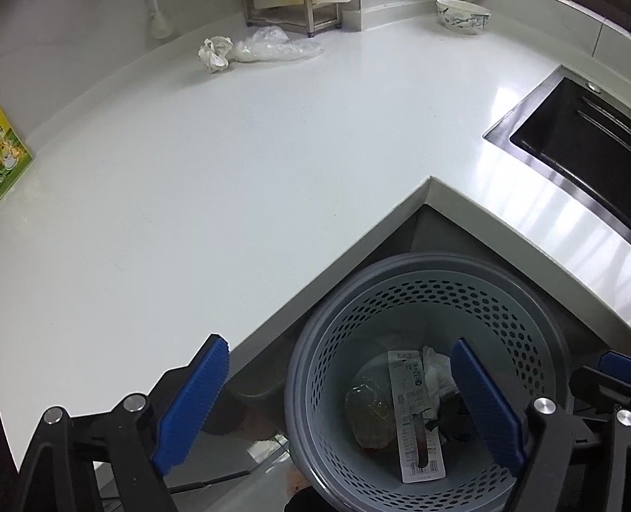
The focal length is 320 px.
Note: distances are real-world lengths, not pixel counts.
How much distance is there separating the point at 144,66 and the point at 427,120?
0.55 metres

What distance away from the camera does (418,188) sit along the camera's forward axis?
10.02 inches

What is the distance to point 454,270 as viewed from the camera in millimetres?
291

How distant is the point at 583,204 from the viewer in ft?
0.75

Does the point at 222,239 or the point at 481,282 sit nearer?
the point at 222,239

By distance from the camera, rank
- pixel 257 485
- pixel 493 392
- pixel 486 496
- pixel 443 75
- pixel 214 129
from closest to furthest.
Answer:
1. pixel 493 392
2. pixel 486 496
3. pixel 214 129
4. pixel 443 75
5. pixel 257 485

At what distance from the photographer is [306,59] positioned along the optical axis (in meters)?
0.41

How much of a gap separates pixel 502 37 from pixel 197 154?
0.66 meters

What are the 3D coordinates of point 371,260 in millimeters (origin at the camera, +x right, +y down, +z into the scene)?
(51, 4, 290)

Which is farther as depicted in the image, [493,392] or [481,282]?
[481,282]

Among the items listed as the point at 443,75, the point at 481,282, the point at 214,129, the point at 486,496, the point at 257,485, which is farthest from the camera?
the point at 257,485

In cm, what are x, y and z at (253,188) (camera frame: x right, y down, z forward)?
(-5.5, -5.9, 27.0)

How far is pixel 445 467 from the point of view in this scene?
30.0 cm

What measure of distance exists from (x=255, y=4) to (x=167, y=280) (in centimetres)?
61.8

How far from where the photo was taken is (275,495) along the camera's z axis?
74.4 cm

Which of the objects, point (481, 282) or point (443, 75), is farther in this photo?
point (443, 75)

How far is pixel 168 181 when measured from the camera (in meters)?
0.29

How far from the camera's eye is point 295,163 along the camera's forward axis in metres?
0.28

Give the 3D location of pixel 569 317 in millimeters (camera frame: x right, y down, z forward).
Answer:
(240, 60, 228)

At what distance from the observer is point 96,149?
356 mm

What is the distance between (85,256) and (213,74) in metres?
0.34

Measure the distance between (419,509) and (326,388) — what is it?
16.9 cm

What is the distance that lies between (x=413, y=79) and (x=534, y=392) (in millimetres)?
407
